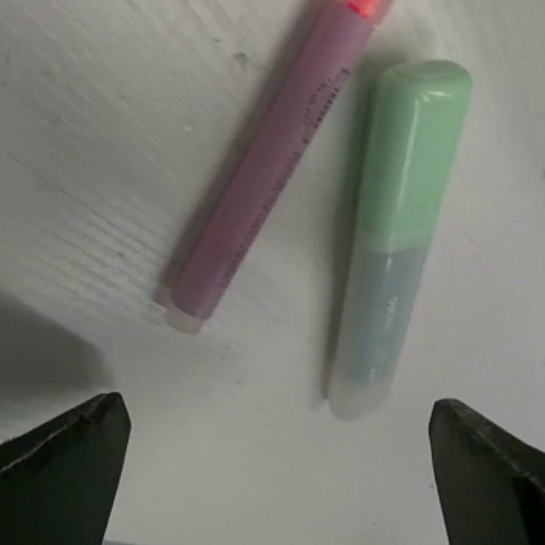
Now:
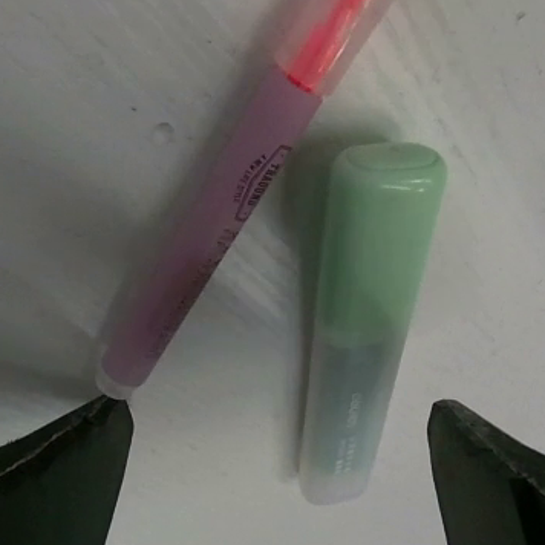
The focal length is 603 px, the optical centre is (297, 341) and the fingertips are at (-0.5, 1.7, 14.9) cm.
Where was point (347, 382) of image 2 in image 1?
[382, 288]
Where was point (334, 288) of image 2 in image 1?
[379, 197]
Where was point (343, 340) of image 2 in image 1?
[384, 246]
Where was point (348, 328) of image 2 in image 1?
[389, 233]
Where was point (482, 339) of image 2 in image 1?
[469, 246]
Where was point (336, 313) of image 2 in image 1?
[376, 220]
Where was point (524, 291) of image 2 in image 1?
[499, 198]
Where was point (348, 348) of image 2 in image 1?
[386, 253]
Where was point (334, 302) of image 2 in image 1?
[375, 210]
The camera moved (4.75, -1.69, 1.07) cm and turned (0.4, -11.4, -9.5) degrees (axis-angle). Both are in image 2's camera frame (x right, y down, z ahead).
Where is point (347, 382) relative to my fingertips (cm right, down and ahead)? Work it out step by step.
In image 1: (382, 288)
Lens distortion: small
Without the rotation = (382, 288) rotated by (-0.4, 11.4, 9.5) degrees = (517, 315)
Parallax in x = 517 − 347 = 170 px
Pixels from centre = 517 − 297 = 220 px
Depth = (focal length × move right − pixels from centre × move ahead) ÷ parallax = (603 × 4.75 − 220 × 1.07) ÷ 170 = (2864.25 − 235.4) ÷ 170 = 2628.85 ÷ 170 = 15.5 cm
Right of the camera = (x − centre x) × depth ÷ focal length = (347 − 297) × 15.5 ÷ 603 = 1.3 cm
Down from the camera = (y − centre y) × depth ÷ focal length = (382 − 341) × 15.5 ÷ 603 = 1.1 cm
Offset = (right, down, depth) − fingertips = (1.3, 1.1, 15.5) − (-0.5, 1.7, 14.9) = (1.8, -0.6, 0.6) cm
Between the fingers? maybe
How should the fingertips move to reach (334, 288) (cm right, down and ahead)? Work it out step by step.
In image 1: (379, 197)
Lens distortion: small
Without the rotation = (379, 197) rotated by (-0.4, 11.4, 9.5) degrees = (530, 221)
Parallax in x = 530 − 334 = 196 px
Pixels from centre = 530 − 297 = 233 px
Depth = (focal length × move right − pixels from centre × move ahead) ÷ parallax = (603 × 4.75 − 233 × 1.07) ÷ 196 = (2864.25 − 249.31) ÷ 196 = 2614.94 ÷ 196 = 13.3 cm
Right of the camera = (x − centre x) × depth ÷ focal length = (334 − 297) × 13.3 ÷ 603 = 0.8 cm
Down from the camera = (y − centre y) × depth ÷ focal length = (288 − 341) × 13.3 ÷ 603 = -1.2 cm
Offset = (right, down, depth) − fingertips = (0.8, -1.2, 13.3) − (-0.5, 1.7, 14.9) = (1.3, -2.9, -1.6) cm
Between the fingers? no
